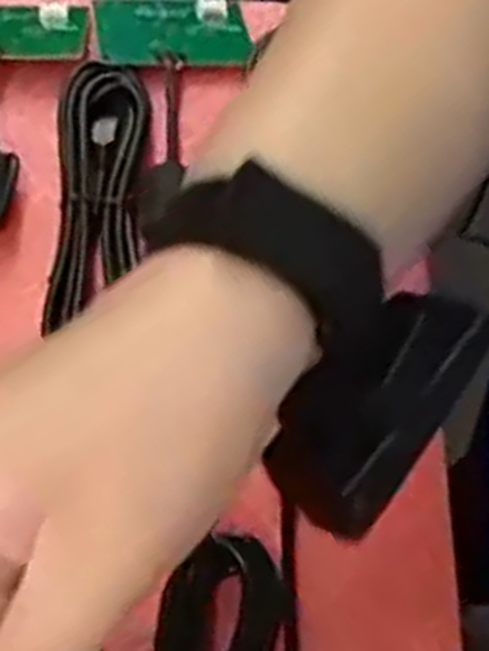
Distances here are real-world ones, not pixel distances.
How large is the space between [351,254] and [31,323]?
0.641 ft

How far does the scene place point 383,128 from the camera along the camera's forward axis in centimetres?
30.2

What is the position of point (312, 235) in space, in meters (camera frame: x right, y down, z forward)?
(0.015, -0.021, 0.263)

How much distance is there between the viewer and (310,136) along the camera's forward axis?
29.2 cm

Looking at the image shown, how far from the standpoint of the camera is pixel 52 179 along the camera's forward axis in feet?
1.513

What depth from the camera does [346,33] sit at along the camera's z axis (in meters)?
0.305

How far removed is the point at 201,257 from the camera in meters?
0.262

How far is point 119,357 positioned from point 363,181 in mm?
91

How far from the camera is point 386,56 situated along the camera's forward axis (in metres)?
0.302

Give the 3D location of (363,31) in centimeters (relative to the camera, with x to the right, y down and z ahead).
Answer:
(3.2, -7.9, 30.4)

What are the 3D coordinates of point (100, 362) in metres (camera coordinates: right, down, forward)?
(-0.032, 0.008, 0.243)

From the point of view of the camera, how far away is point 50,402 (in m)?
0.236

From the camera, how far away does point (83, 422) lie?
23.6 cm

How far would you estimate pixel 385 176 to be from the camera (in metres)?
0.300
